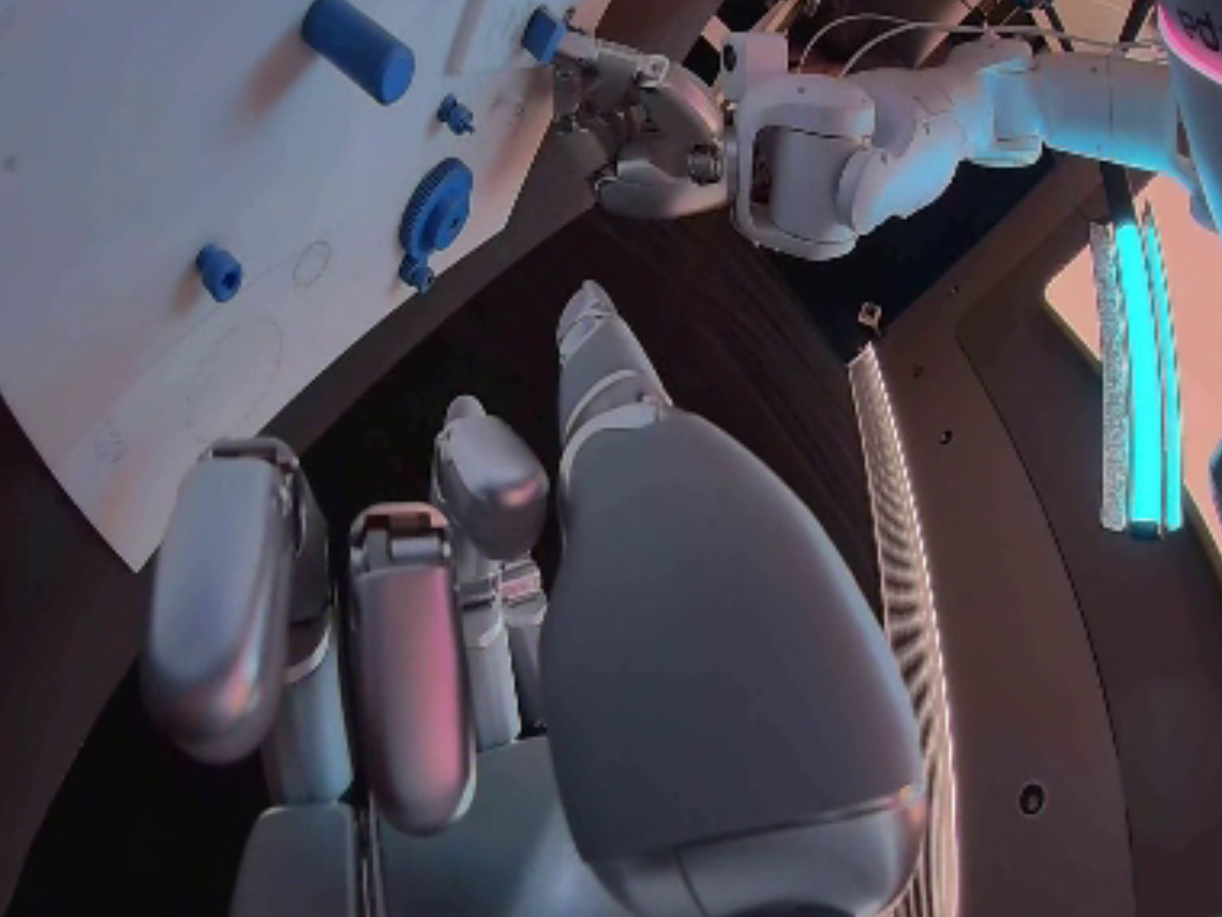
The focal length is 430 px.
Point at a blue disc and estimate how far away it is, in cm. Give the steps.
Location: (435, 204)
Edges: (399, 273), (465, 166)
Span in the image = sqrt((465 - 399)**2 + (273 - 166)**2) = 126 px
Actual span ~ 7.4 cm
Distance = focal length * actual span / span in the image = 430 * 7.4 / 126 = 25.3 cm
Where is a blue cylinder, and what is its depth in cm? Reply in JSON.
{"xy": [361, 46], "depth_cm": 9.0}
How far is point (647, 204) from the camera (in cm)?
30.7
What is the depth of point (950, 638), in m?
1.207
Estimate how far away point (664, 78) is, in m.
0.231
